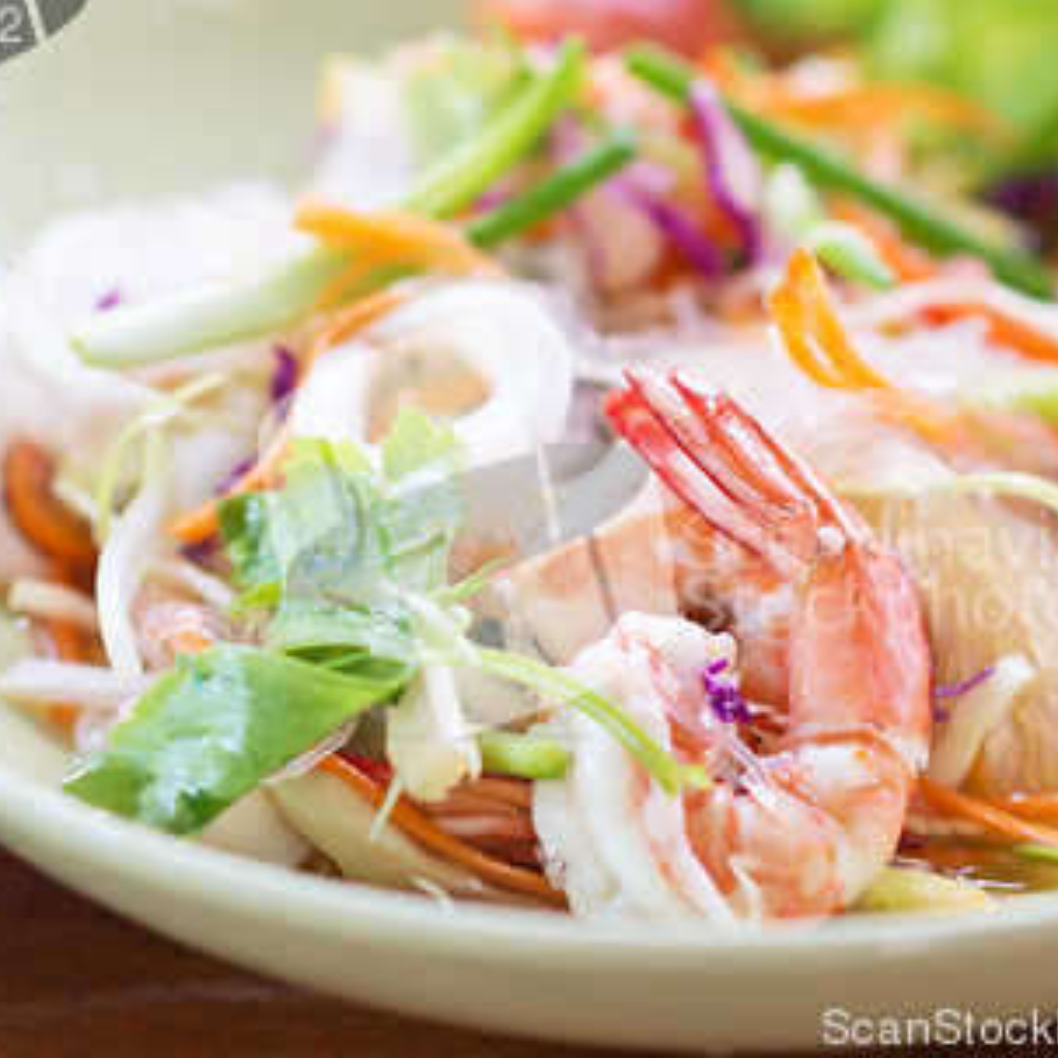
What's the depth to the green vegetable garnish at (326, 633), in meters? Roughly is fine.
approximately 0.20 m
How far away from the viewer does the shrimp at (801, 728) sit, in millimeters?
approximately 207 mm
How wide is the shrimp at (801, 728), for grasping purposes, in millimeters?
approximately 40 mm
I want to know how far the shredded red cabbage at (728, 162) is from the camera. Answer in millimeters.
approximately 311 mm
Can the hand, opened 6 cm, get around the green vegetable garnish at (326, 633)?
yes
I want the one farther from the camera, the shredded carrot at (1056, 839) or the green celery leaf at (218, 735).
the shredded carrot
